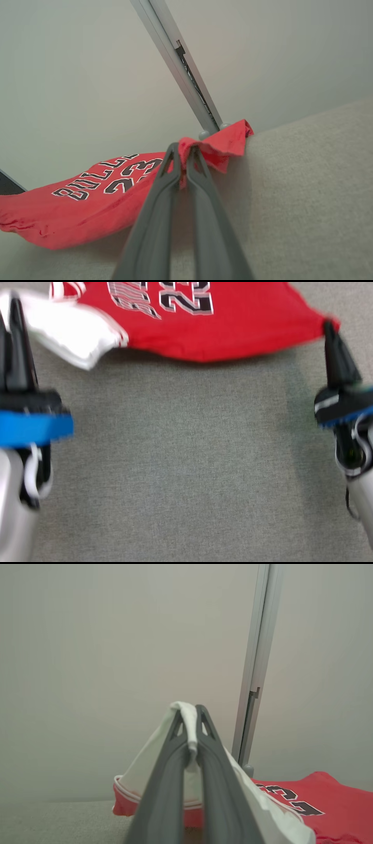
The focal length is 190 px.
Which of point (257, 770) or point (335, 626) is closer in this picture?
point (335, 626)

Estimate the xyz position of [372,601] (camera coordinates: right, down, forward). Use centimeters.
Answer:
(55.5, -30.5, 50.3)

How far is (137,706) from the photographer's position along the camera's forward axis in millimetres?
539

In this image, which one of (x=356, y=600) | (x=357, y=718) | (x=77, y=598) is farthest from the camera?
(x=357, y=718)

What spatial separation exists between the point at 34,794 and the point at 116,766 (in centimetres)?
26.9

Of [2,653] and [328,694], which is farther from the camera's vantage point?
[328,694]

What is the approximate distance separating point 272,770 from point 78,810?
1.932 feet

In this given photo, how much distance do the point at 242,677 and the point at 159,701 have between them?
9.82 inches

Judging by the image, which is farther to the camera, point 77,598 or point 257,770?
point 257,770

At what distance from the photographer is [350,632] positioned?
527 mm

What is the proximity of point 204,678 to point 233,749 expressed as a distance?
25.2 centimetres

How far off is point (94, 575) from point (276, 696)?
0.581 m

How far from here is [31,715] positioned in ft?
1.711

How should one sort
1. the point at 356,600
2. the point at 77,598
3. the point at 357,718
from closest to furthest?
the point at 77,598
the point at 356,600
the point at 357,718

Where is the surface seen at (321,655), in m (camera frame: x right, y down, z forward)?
(0.408, -0.147, 0.541)

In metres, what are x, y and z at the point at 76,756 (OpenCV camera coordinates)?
(-0.319, 0.152, 0.568)

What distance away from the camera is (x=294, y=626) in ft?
1.677

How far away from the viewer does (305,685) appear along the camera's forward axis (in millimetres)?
566

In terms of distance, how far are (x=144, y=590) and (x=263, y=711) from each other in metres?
0.472

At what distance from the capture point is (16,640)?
0.462 metres

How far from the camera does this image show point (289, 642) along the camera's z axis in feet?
1.718

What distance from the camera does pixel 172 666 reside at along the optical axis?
20.30 inches

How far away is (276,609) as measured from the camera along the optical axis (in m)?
0.495
